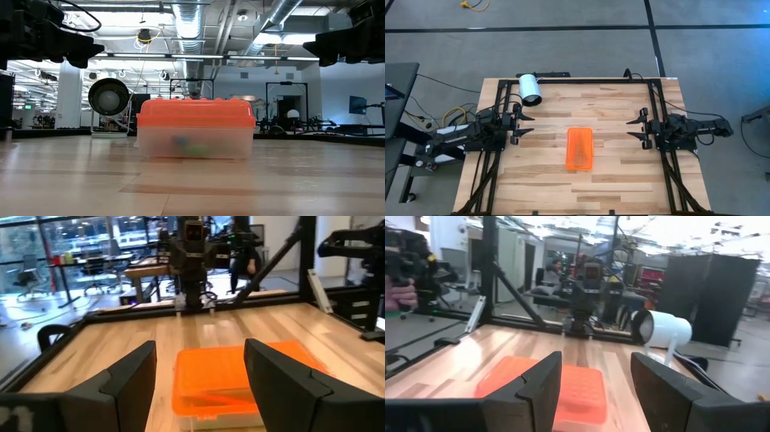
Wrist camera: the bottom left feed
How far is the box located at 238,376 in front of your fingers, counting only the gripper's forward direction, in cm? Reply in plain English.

Along the gripper's pointing direction, the box located at 238,376 lies ahead of the fingertips by 16.8 centimeters.

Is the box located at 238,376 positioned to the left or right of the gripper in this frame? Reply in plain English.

To reach the box located at 238,376, the hand has to go right.

